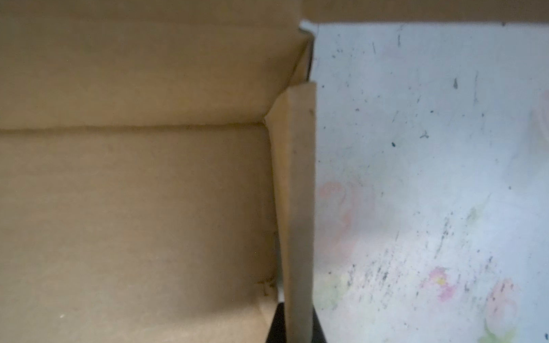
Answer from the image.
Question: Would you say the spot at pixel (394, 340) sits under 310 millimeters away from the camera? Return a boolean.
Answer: true

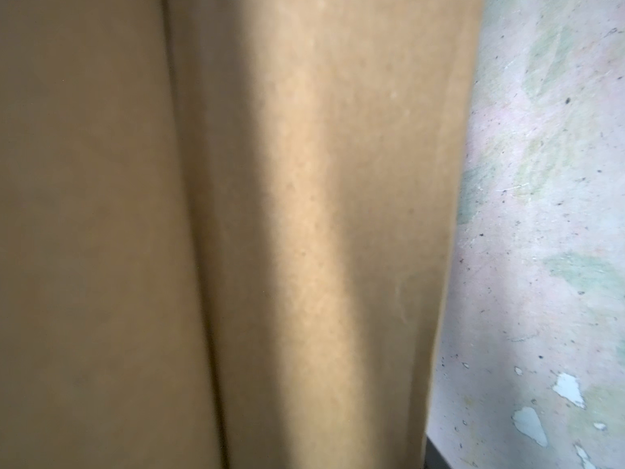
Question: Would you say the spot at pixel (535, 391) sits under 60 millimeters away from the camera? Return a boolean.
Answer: false

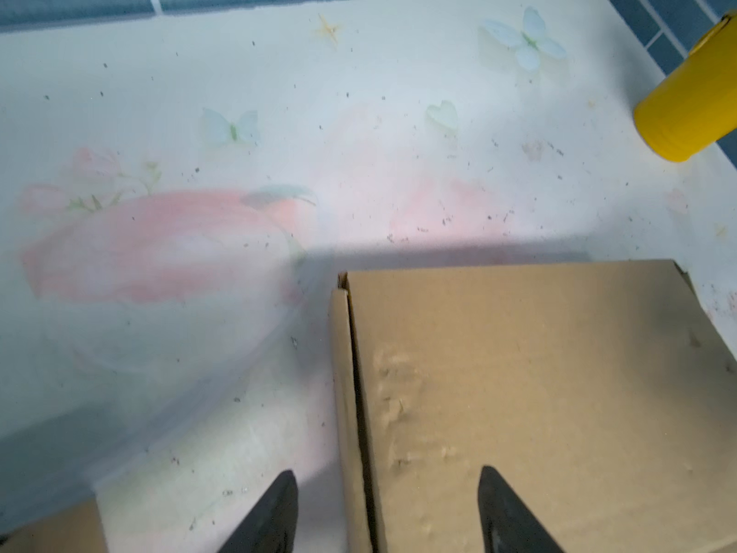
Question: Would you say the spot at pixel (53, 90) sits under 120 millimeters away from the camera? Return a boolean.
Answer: false

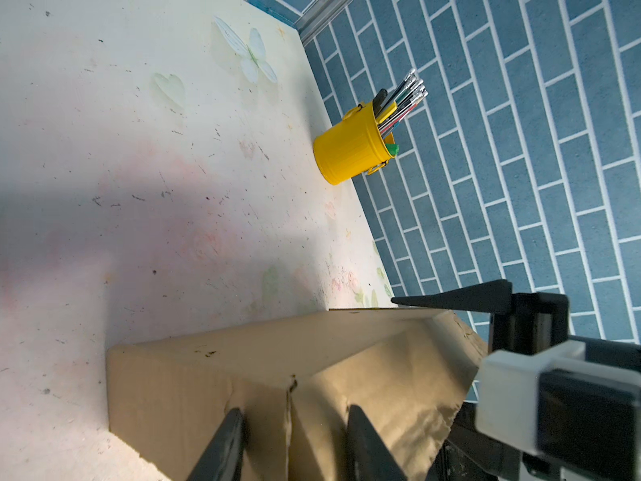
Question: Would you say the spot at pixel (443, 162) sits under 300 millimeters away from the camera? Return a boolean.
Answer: false

